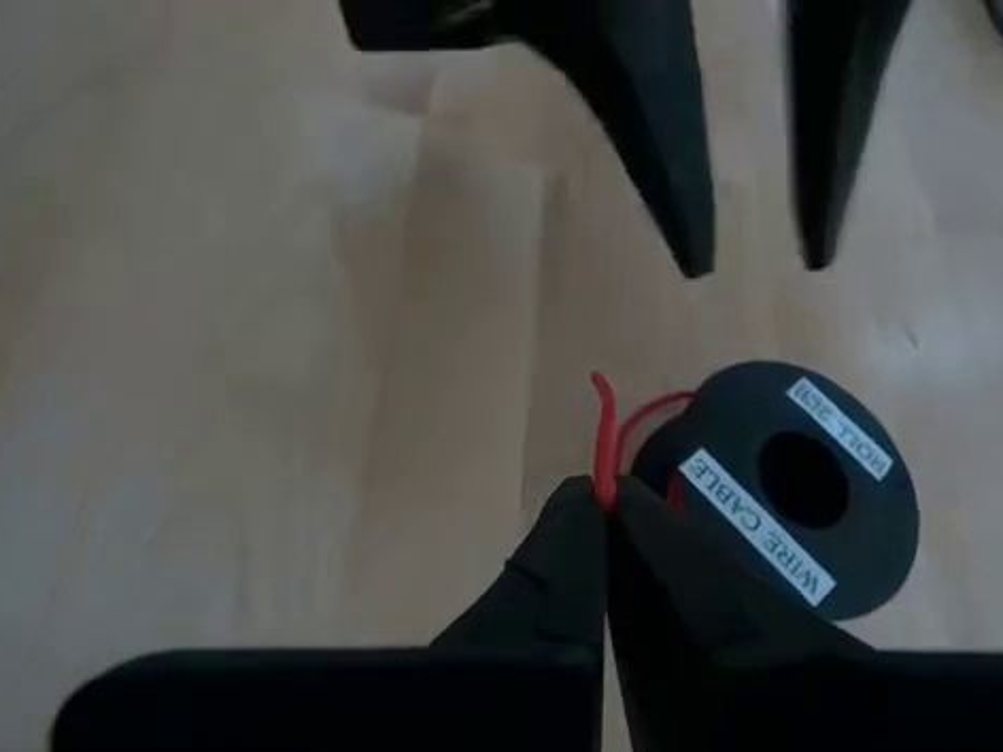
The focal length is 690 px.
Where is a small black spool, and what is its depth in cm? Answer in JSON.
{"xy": [789, 434], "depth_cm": 17.7}
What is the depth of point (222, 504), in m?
0.163
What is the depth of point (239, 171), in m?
0.206
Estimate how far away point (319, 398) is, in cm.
18.1
